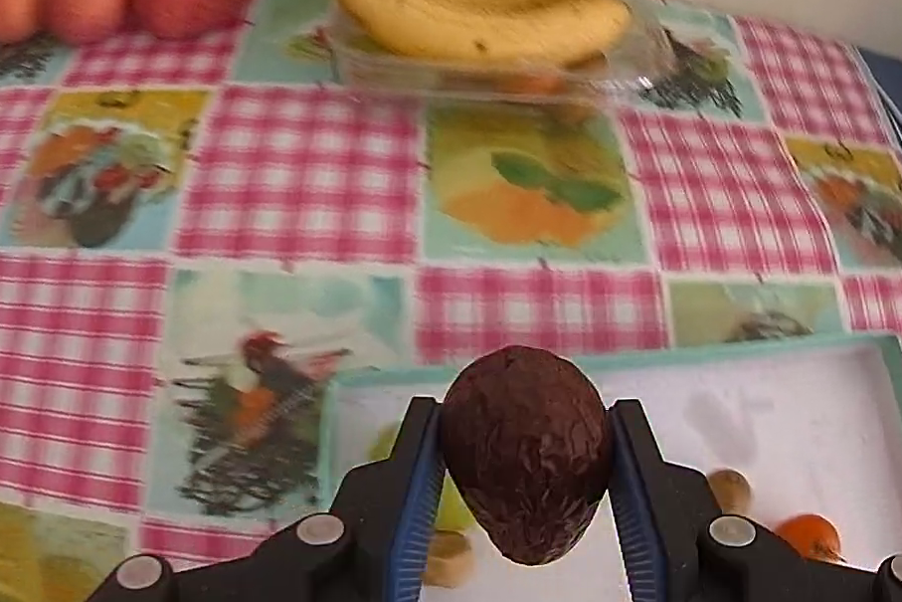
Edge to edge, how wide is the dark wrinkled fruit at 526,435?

1.2 in

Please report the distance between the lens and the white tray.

11.3 in

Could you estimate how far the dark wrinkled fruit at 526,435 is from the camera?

4.0 in

